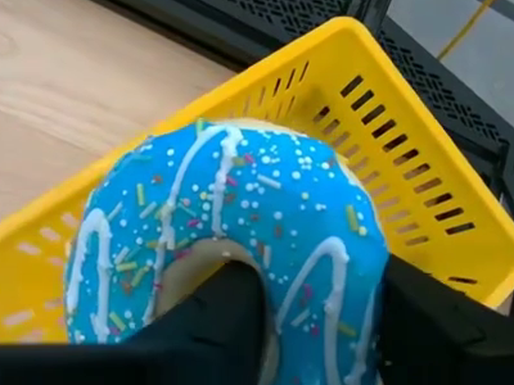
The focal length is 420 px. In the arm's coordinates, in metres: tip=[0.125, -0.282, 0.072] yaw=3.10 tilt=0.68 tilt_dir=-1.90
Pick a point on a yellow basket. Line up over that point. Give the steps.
Yellow basket: pixel (424, 173)
Where the gripper would land: (310, 259)
Offset right in the image ≈ 0.059 m
Offset up in the image ≈ 0.040 m
Image right, in the arm's axes = (cos(yaw), sin(yaw)) = (cos(3.10), sin(3.10)) = (-0.999, 0.042)
Image up, in the arm's axes = (-sin(yaw), cos(yaw)) = (-0.042, -0.999)
Move = offset right × image right + offset up × image up = 0.059 × (-0.999, 0.042) + 0.040 × (-0.042, -0.999) = (-0.061, -0.037) m
Target = tip + move = (0.125, -0.282) + (-0.061, -0.037) = (0.064, -0.319) m
Length of the move = √((-0.061)² + (-0.037)²) = 0.071 m
Lined up to begin with (within 0.02 m)? 0.071 ≥ 0.02, so no
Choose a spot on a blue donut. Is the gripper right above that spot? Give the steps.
Blue donut: pixel (230, 244)
Where the gripper would land: (310, 259)
Offset right in the image ≈ -0.024 m
Offset up in the image ≈ 0.001 m
Image right, in the arm's axes = (cos(yaw), sin(yaw)) = (cos(3.10), sin(3.10)) = (-0.999, 0.042)
Image up, in the arm's axes = (-sin(yaw), cos(yaw)) = (-0.042, -0.999)
Move = offset right × image right + offset up × image up = -0.024 × (-0.999, 0.042) + 0.001 × (-0.042, -0.999) = (0.024, -0.002) m
Target = tip + move = (0.125, -0.282) + (0.024, -0.002) = (0.149, -0.284) m
Length of the move = √(0.024² + (-0.002)²) = 0.024 m
Lined up (within 0.02 m)? 0.024 ≥ 0.02, so no
